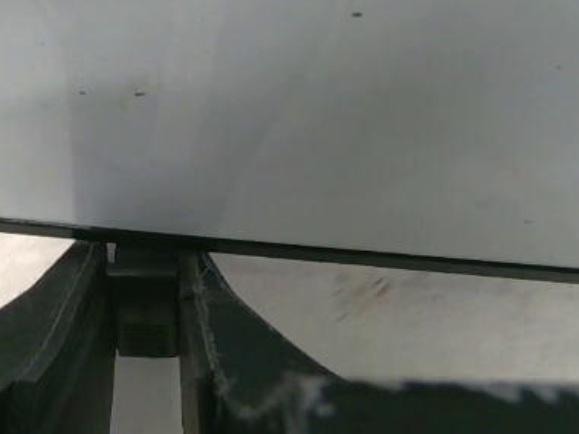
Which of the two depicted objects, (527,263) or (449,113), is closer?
(449,113)

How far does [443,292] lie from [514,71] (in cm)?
7.2

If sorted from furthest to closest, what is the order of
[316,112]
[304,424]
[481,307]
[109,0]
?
[481,307] → [316,112] → [109,0] → [304,424]

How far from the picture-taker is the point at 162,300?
10.3cm

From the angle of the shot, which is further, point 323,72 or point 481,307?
point 481,307

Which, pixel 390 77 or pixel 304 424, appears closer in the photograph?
pixel 304 424

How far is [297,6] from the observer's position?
0.08m

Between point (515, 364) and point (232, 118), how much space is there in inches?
3.71

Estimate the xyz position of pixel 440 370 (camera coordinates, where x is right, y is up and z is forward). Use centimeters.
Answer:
(3.2, -3.4, 15.8)

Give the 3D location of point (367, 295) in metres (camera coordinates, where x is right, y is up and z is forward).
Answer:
(0.017, -0.017, 0.155)

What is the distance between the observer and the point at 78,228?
0.433 feet

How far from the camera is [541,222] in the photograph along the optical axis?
0.14 metres

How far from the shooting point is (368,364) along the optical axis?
156mm

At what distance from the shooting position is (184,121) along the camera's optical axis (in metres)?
0.10

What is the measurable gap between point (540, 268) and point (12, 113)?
0.376ft

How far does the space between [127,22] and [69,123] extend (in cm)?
2.5

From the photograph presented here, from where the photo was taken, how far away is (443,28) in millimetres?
87

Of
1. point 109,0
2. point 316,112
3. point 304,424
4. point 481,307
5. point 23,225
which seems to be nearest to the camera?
point 304,424

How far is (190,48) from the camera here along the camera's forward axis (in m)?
0.09

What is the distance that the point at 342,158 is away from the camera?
113mm

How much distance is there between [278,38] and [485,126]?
0.123ft

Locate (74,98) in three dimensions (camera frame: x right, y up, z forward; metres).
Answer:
(-0.033, 0.018, 0.096)
